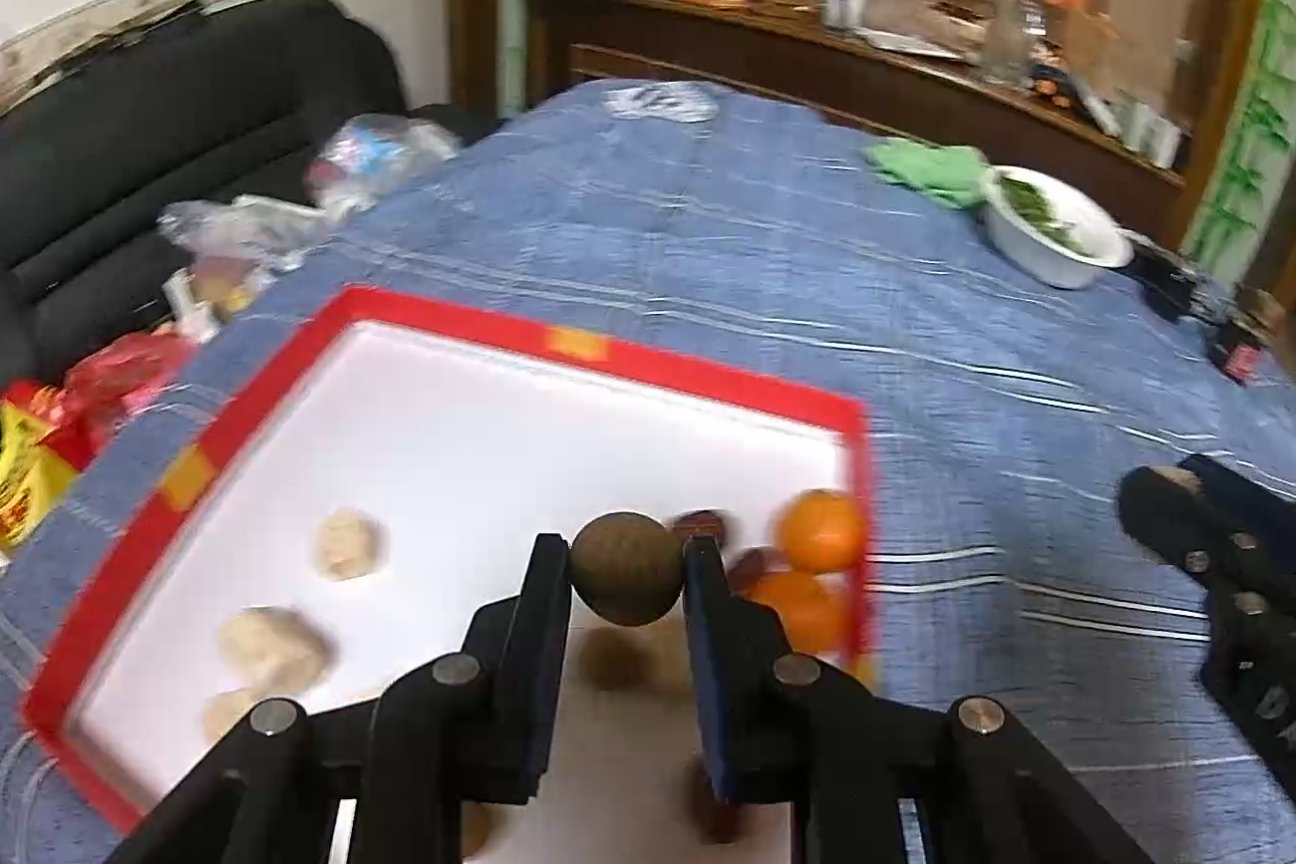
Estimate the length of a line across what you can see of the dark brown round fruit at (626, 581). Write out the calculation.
True size ≈ 2.1 cm
Endpoints: (626, 512), (626, 626)
Apparent size = 626 − 512 = 114 px
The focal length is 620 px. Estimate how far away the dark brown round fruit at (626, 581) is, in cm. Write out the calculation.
Depth = focal length × true size / apparent size = 620 × 2.1 / 114 = 11.4 cm
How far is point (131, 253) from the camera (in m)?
0.679
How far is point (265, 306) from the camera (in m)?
0.296
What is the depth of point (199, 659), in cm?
15.9
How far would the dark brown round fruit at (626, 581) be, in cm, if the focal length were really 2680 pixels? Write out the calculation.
Depth = focal length × true size / apparent size = 2680 × 2.1 / 114 = 49.4 cm
